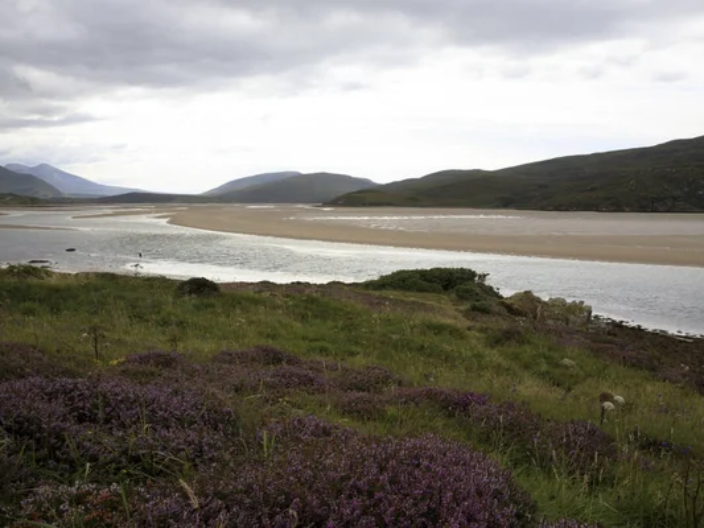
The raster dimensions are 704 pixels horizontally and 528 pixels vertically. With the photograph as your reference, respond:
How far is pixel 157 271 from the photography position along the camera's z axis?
31328mm

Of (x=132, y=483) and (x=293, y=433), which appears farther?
(x=293, y=433)

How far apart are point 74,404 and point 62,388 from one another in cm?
36

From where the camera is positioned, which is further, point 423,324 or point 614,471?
point 423,324

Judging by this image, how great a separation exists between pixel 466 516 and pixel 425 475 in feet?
1.06

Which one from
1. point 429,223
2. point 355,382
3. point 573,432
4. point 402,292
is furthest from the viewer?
point 429,223

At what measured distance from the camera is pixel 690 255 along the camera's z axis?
37527 mm

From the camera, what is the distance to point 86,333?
9590 mm

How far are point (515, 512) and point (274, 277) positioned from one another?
28083 mm

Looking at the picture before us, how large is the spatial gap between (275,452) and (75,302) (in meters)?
12.9

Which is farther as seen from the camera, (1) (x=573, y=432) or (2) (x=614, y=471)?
(1) (x=573, y=432)

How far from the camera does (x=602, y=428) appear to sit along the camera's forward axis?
6.29 meters

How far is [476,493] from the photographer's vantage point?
9.65ft

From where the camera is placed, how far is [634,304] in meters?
25.1

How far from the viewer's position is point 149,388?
15.0 ft

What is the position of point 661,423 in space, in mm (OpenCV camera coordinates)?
(4137, 2131, 6874)

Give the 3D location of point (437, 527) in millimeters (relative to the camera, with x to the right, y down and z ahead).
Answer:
(435, 1336, 2607)

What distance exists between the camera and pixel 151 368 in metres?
5.99

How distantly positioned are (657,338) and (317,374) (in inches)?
621

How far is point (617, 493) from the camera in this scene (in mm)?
3995

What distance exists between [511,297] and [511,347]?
1014cm

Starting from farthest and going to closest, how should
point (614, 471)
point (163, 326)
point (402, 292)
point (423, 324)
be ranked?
point (402, 292) → point (423, 324) → point (163, 326) → point (614, 471)

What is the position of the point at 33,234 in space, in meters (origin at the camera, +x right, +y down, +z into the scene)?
(-34.76, -3.24, 56.39)
